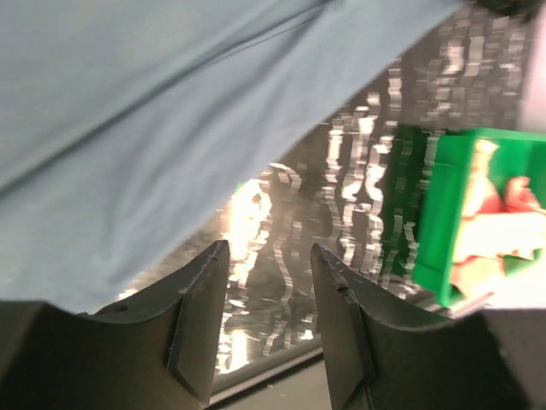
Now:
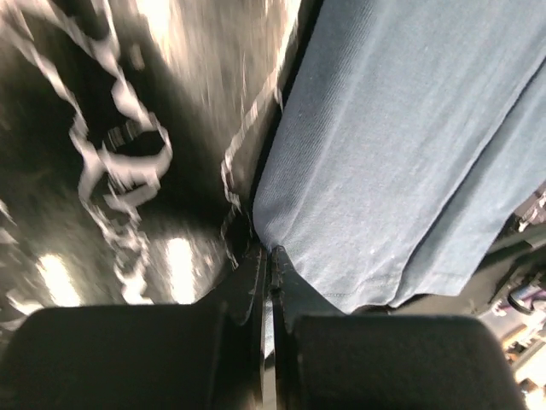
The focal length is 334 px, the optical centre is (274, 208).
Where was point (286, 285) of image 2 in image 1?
on the gripper
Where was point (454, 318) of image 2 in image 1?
on the gripper
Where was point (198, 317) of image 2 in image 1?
on the gripper
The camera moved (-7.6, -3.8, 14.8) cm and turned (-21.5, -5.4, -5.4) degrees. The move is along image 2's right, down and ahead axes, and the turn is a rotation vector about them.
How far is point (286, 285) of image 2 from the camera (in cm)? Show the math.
In image 1: it moves with the camera, so can't triangulate
Estimated depth ≈ 9.3 cm
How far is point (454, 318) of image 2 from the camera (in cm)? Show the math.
In image 1: it moves with the camera, so can't triangulate
Estimated depth ≈ 3.4 cm
